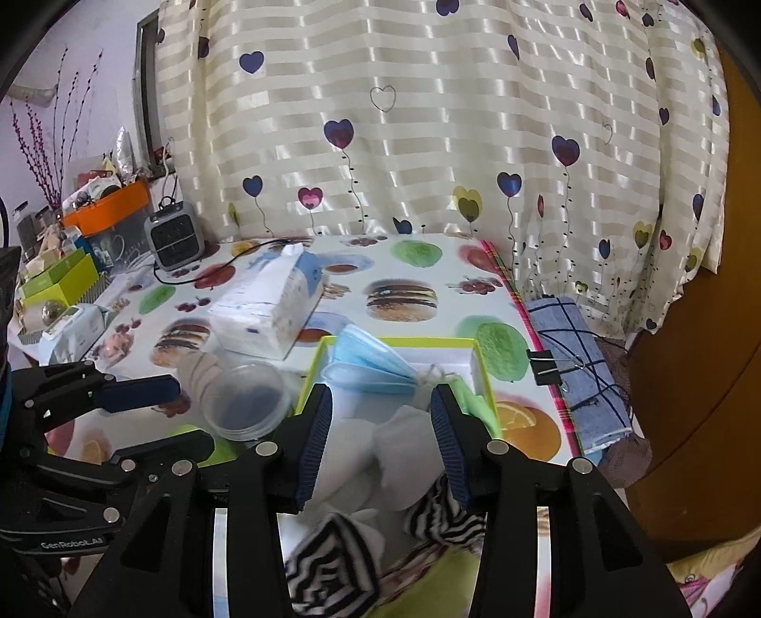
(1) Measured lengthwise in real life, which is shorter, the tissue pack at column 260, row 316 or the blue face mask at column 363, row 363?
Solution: blue face mask
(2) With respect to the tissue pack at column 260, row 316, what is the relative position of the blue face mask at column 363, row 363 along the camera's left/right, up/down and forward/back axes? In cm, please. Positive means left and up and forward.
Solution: [-10.0, -4.1, -1.5]
